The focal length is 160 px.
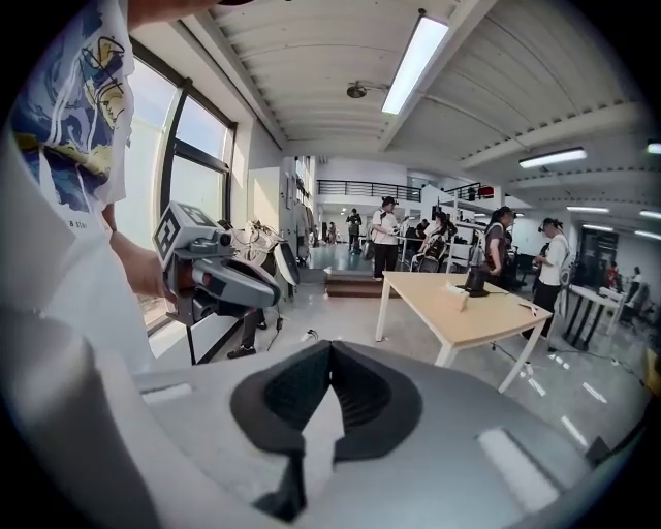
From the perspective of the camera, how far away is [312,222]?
388.3cm

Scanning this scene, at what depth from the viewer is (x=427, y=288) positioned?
3.298 ft

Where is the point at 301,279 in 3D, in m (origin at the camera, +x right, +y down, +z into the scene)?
(-0.646, 0.337, 3.230)

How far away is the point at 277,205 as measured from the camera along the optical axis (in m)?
1.72

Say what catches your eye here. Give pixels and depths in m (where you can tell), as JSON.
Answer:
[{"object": "box", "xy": [461, 301], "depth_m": 0.651}, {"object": "table", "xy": [486, 315]}]

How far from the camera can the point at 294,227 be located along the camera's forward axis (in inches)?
97.55

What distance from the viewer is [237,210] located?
174.0 centimetres

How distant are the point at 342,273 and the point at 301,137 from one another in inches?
112.69

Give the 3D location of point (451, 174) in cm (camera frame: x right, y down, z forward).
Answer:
(263.5, -196.5, 264.6)

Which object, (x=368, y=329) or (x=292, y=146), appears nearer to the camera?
(x=368, y=329)

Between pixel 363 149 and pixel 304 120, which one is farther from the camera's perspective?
pixel 363 149

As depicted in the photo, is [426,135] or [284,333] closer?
[284,333]

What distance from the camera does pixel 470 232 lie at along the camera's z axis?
4399 millimetres

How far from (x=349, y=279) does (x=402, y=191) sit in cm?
411.7

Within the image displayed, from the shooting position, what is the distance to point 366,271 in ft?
11.18

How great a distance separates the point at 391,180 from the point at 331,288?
4.46 meters

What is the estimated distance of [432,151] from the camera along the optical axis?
2495 millimetres

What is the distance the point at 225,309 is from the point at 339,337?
5.337 feet
